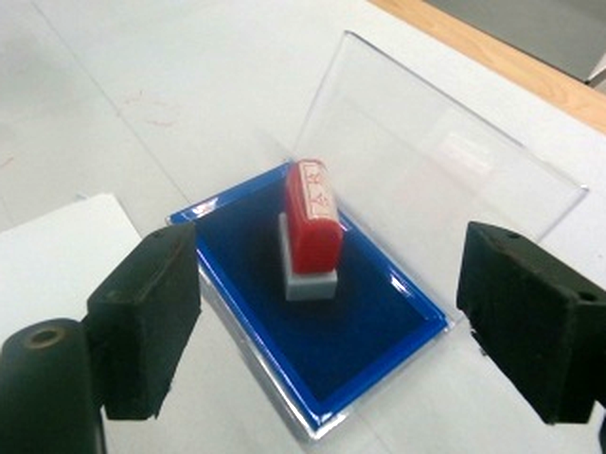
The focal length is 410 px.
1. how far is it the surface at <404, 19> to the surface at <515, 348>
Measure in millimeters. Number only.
467
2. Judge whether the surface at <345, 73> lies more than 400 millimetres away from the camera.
nope
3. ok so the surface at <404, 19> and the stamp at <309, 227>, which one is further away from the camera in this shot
surface at <404, 19>
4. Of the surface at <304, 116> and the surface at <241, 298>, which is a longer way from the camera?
surface at <304, 116>
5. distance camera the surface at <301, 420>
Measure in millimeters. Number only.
170
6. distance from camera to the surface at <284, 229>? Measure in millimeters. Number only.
206
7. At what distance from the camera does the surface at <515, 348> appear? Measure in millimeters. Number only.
82
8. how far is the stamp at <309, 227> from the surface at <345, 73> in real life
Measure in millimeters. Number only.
114
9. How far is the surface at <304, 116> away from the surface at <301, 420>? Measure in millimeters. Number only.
218
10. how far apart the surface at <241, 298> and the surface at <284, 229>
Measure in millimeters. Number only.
39
